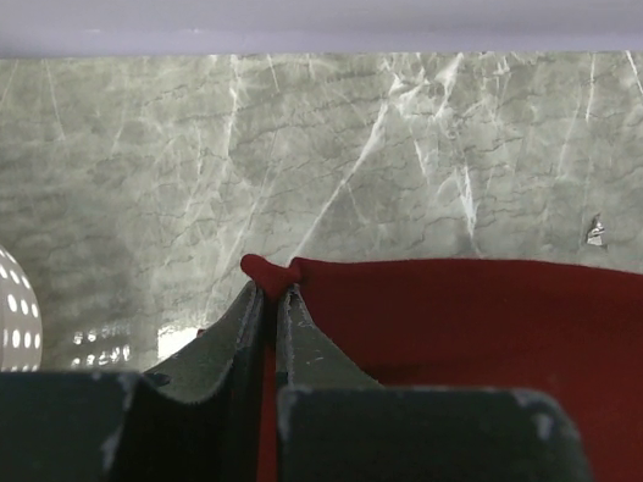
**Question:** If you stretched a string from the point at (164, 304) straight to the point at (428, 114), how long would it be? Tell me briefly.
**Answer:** About 14.6cm apart.

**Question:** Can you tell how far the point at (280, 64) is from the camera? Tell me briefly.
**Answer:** I'd say 22.0cm.

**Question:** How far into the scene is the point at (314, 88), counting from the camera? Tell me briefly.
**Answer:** The depth is 21.9cm.

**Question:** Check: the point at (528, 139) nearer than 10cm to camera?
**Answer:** no

